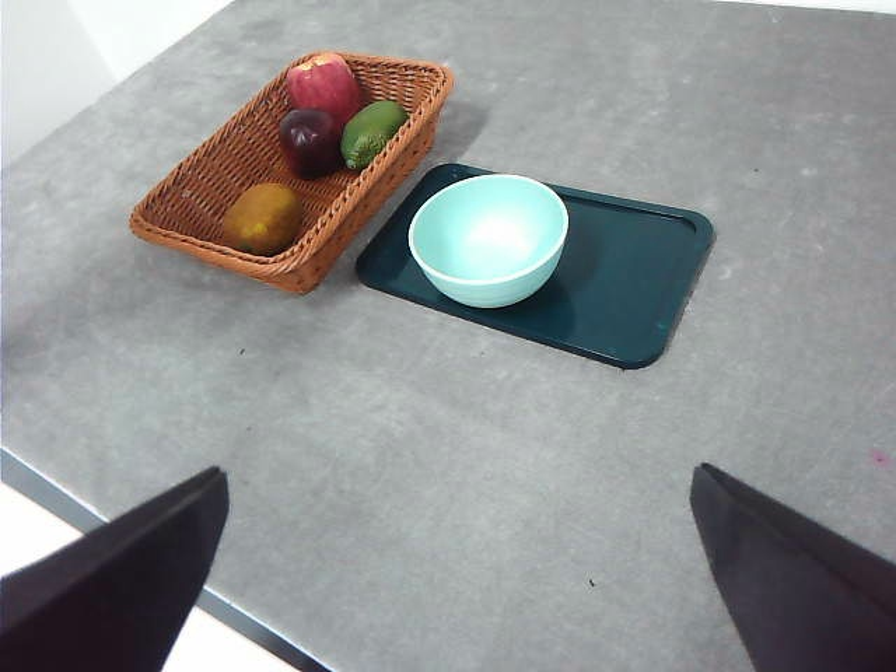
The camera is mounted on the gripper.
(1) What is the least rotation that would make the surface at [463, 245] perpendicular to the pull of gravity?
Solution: ~50 deg.
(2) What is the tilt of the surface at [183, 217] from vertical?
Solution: ~20 deg.
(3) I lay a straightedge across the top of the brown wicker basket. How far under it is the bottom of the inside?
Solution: ~2 inches.
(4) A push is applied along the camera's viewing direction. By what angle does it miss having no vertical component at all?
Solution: ~51 deg.
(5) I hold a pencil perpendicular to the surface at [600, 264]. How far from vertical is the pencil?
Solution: ~2 deg.
